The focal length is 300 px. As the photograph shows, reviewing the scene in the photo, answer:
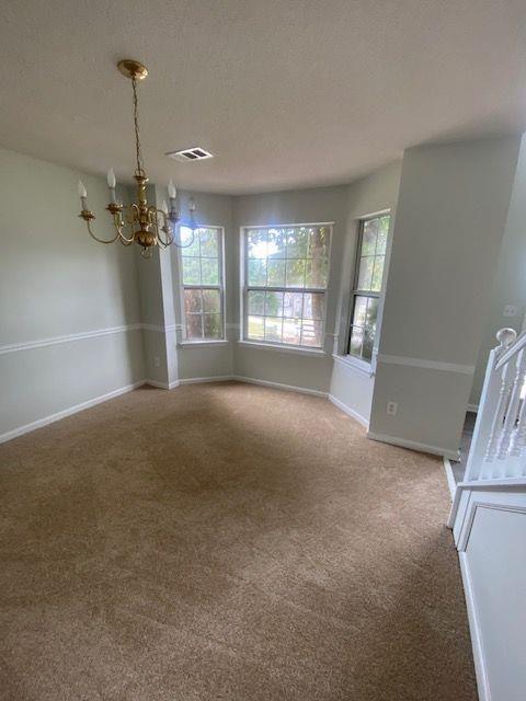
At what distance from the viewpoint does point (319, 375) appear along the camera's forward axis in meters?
3.78

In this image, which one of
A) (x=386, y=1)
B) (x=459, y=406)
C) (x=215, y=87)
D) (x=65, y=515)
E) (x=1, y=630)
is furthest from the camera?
(x=459, y=406)

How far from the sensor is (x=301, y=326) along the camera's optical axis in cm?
382

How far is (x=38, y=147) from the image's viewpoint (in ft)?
7.81

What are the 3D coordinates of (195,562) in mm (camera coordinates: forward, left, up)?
(1585, 359, -1129)

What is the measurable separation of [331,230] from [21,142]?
2.89m

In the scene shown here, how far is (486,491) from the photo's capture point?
1419mm

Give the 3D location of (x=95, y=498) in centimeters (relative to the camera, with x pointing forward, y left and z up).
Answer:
(202, 113, -101)

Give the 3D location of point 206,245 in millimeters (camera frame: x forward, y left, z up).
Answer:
(3875, 735, 1362)

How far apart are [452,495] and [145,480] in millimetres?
2225

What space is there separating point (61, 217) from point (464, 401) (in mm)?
4036

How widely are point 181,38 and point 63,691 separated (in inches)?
102

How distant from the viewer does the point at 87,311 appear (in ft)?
10.7

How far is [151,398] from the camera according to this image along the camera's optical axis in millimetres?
3674

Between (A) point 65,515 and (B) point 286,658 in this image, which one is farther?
(A) point 65,515

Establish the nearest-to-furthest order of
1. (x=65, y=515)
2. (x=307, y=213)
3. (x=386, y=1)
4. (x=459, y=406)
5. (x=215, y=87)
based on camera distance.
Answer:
(x=386, y=1), (x=215, y=87), (x=65, y=515), (x=459, y=406), (x=307, y=213)

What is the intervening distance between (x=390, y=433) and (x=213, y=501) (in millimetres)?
1723

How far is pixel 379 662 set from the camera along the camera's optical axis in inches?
46.6

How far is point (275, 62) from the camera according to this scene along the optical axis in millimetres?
1386

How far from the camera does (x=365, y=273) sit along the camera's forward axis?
10.5ft

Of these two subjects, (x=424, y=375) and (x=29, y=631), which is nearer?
(x=29, y=631)

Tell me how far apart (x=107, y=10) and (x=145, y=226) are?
797mm

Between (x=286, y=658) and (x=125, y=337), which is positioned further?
(x=125, y=337)
